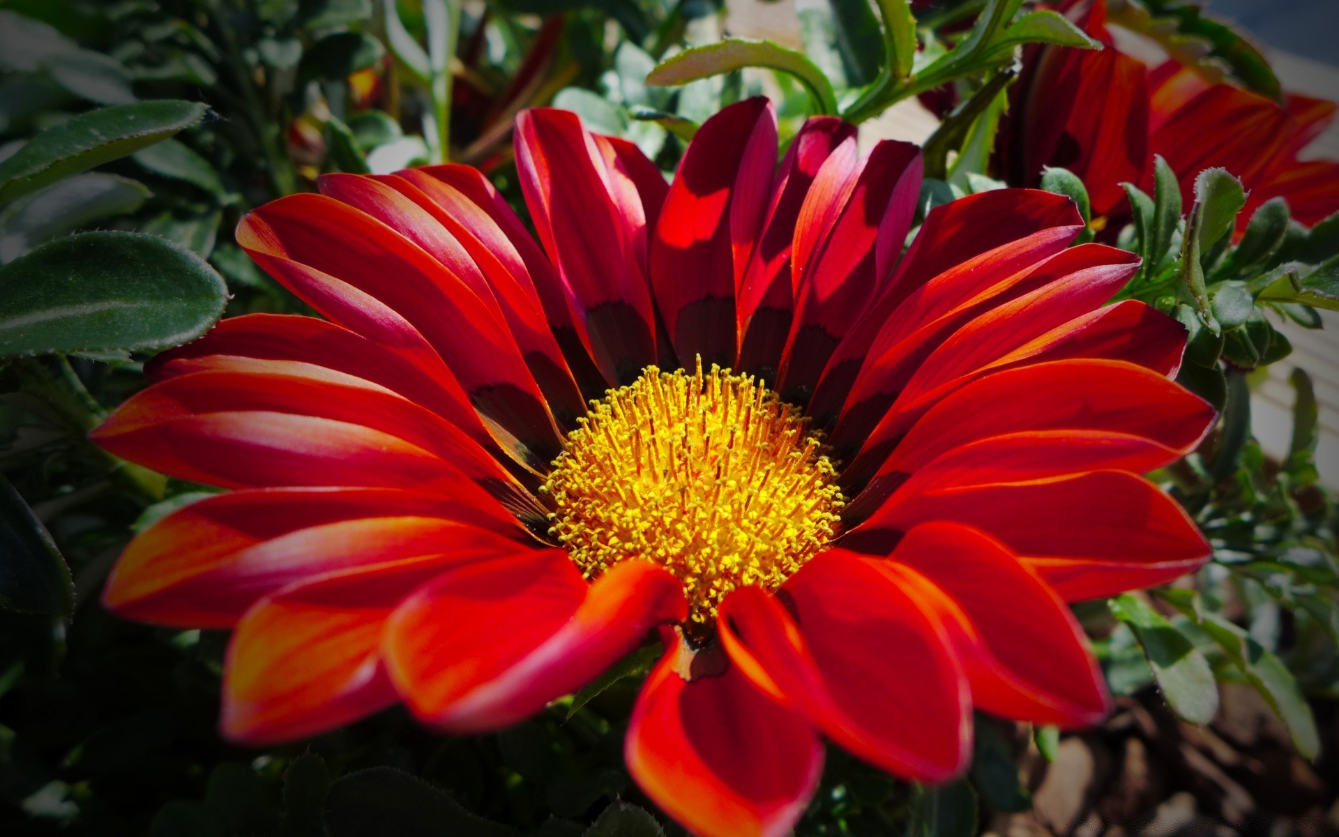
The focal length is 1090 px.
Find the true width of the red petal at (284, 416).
roughly 9 millimetres

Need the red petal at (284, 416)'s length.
roughly 31 millimetres

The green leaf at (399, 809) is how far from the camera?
roughly 90 millimetres

